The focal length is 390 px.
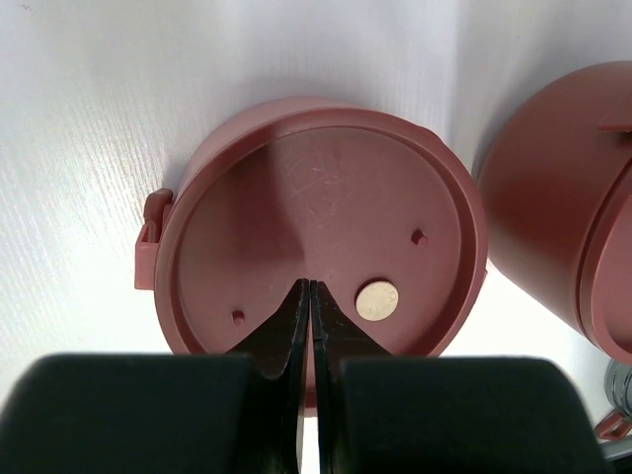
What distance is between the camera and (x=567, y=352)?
0.333m

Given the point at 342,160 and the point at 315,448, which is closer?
the point at 315,448

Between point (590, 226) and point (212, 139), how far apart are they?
0.555ft

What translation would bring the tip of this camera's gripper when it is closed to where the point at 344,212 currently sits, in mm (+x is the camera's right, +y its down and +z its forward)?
(13, -31, 12)

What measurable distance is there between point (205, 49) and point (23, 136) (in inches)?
3.65

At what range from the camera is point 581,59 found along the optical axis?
225 mm

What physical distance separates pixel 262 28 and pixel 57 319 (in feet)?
0.624

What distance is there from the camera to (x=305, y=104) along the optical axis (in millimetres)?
178

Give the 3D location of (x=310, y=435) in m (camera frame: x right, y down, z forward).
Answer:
(-0.002, 0.053, 0.105)

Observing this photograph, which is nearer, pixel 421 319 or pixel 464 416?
pixel 464 416

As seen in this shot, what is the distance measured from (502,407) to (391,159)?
0.434ft

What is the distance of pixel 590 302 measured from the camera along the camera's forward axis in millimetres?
166

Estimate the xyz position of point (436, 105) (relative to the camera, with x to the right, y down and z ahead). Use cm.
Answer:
(6.7, -7.6, 21.5)

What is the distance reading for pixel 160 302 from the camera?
15.0cm

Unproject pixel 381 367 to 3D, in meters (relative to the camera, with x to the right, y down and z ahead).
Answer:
(0.006, 0.011, 0.033)

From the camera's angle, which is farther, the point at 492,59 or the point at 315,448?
the point at 492,59

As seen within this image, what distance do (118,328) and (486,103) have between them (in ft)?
0.825

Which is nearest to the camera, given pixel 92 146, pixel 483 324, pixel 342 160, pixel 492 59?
pixel 342 160

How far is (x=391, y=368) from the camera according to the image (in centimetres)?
3.3

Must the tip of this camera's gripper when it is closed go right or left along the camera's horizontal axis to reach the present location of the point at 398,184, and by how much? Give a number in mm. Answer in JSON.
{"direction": "right", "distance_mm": 36}

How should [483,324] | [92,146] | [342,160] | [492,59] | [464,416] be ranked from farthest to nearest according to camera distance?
[483,324] → [492,59] → [92,146] → [342,160] → [464,416]

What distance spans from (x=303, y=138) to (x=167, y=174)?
0.295 ft

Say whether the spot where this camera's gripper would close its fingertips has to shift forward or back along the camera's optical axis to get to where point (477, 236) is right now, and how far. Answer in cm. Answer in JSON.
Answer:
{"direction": "forward", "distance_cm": 2.4}

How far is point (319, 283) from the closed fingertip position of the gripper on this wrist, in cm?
0.9

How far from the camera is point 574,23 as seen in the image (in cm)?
21.5

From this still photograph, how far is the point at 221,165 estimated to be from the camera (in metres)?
0.133

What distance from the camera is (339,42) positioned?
190 millimetres
